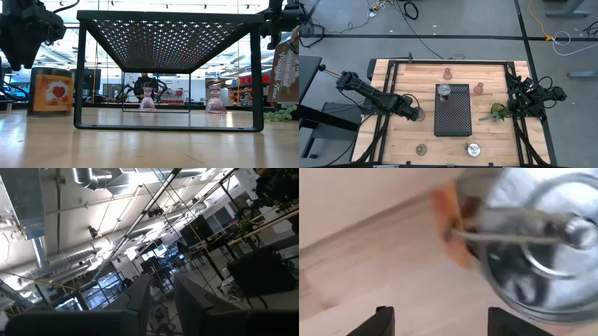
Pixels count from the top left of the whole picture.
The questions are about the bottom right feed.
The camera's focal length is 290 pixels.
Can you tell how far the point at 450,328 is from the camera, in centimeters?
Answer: 21.2
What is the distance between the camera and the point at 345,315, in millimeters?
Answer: 197
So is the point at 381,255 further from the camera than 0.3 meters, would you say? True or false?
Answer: False
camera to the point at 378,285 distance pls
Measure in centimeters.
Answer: 19.6
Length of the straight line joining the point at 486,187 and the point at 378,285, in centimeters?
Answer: 9.7
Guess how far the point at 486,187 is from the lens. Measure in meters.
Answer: 0.190
